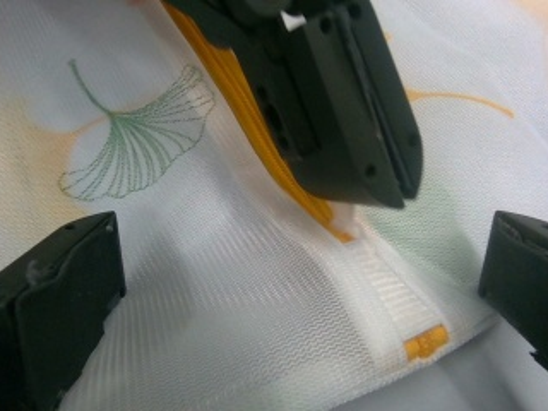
What is the distance between the camera and the surface at (151, 89)? -> 4.8 inches
What is the true 3D distance from the surface at (483, 35) to the surface at (434, 31)? -> 0.7 inches
Which lies at a shorter distance from the camera: the surface at (172, 279) or the surface at (103, 81)? -> the surface at (172, 279)
Find the depth of the surface at (475, 262). -> 4.0 inches
How far is the surface at (172, 279) from the surface at (475, 262)? -> 3.1 inches
